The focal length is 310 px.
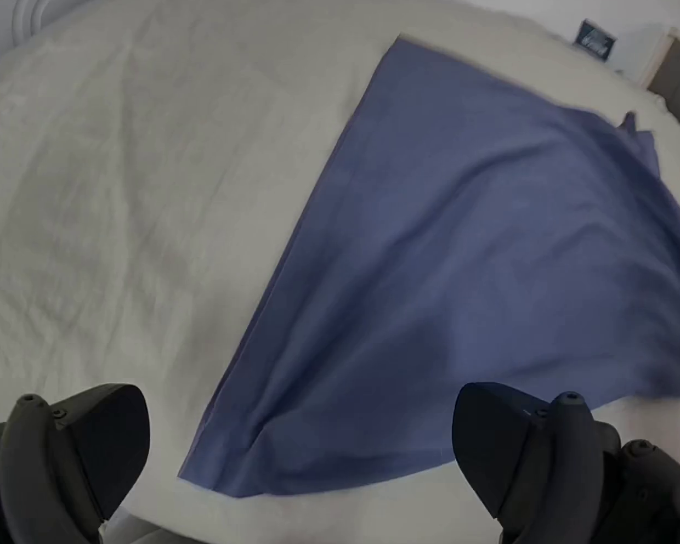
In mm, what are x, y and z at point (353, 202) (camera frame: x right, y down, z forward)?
(10, -51, 223)

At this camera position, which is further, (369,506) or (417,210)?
(417,210)

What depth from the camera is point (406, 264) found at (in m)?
0.21

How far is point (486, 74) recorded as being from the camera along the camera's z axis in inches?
13.95

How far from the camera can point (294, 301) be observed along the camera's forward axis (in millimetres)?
185

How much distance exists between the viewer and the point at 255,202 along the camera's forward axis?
0.696 ft

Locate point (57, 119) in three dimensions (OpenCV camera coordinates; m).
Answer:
(-0.328, -0.172, 0.229)

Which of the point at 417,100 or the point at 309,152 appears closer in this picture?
the point at 309,152

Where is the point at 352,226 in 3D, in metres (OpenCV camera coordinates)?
(0.009, -0.031, 0.213)

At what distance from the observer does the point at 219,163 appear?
0.737 feet

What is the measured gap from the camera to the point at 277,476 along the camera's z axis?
0.473 ft

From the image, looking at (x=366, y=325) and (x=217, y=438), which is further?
(x=366, y=325)

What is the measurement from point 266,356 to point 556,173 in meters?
0.34

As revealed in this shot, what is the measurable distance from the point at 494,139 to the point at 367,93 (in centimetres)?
14.3

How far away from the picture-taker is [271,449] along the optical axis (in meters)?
0.15

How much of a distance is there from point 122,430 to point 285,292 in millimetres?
127

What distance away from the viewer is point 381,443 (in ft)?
0.52

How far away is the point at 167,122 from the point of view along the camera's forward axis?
0.24 m

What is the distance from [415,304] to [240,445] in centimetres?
13.3

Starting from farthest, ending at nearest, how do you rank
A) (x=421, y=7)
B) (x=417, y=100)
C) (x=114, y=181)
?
(x=421, y=7)
(x=417, y=100)
(x=114, y=181)

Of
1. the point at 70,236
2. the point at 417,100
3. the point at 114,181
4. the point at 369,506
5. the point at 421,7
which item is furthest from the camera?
the point at 421,7

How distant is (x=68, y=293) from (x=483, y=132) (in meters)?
0.40

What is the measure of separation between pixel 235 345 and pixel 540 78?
599 mm
